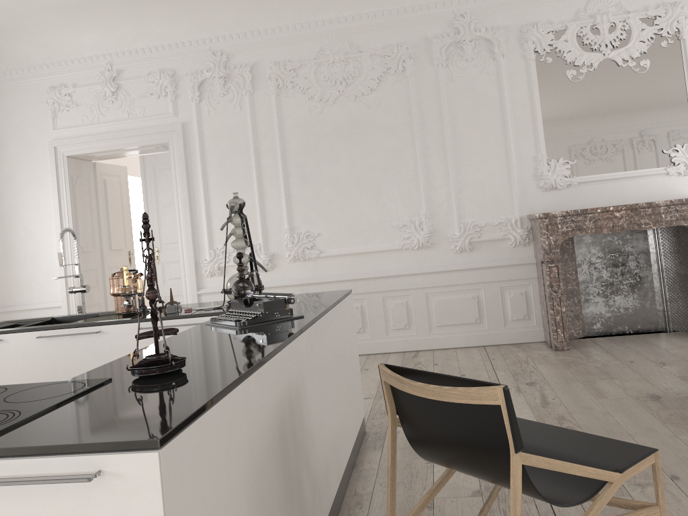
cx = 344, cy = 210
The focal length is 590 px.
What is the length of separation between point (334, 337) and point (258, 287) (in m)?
0.51

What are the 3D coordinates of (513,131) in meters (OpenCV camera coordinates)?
(1.67, -0.78, 5.86)

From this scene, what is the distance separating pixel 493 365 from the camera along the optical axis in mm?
5023

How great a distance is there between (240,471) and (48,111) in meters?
6.19

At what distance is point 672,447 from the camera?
2988 mm

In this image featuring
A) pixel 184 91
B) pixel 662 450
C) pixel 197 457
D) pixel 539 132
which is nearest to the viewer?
pixel 197 457

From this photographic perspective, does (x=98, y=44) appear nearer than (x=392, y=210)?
No

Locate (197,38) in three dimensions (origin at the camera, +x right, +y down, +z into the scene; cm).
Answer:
(-156, -184, 635)

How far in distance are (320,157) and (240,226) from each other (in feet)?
9.27

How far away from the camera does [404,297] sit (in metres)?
5.98

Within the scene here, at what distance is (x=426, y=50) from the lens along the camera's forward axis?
6008 millimetres

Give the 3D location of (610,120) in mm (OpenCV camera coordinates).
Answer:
(2570, -867, 5730)

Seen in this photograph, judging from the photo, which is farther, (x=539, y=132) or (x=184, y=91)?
(x=184, y=91)

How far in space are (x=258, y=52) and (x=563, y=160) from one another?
3.30m

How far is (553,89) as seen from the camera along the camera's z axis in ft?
19.1

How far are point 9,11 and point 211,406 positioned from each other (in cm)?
605

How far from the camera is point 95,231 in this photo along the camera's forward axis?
7.05 meters

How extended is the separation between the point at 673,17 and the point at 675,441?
4213mm

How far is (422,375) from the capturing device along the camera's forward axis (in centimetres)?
192

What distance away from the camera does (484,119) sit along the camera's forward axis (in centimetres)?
590

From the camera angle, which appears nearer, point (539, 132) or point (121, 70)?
point (539, 132)

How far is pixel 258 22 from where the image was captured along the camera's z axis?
20.5 feet

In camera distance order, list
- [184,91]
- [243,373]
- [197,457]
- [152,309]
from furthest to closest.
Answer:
[184,91] > [152,309] > [243,373] > [197,457]
